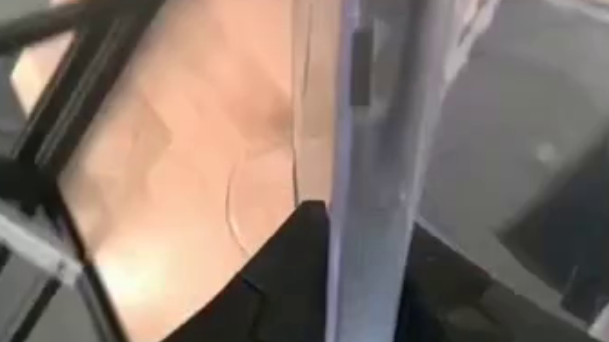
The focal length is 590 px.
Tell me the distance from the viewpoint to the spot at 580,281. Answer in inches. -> 11.0 in.
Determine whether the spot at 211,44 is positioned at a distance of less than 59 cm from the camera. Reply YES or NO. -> YES.
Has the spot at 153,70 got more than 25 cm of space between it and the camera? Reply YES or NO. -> YES.
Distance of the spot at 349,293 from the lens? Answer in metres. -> 0.083 m.
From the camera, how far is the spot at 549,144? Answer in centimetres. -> 29.6 cm.
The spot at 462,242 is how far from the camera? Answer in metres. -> 0.317 m.
